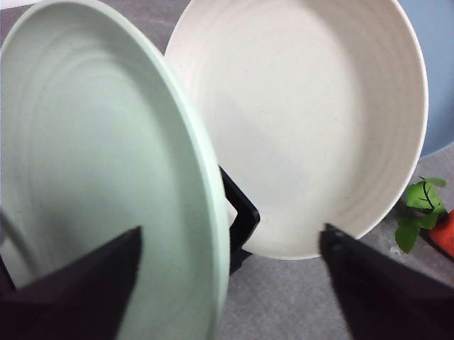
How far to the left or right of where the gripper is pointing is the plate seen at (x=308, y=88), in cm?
right by 5.2 cm
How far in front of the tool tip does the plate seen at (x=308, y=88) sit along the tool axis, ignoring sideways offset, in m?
0.111 m
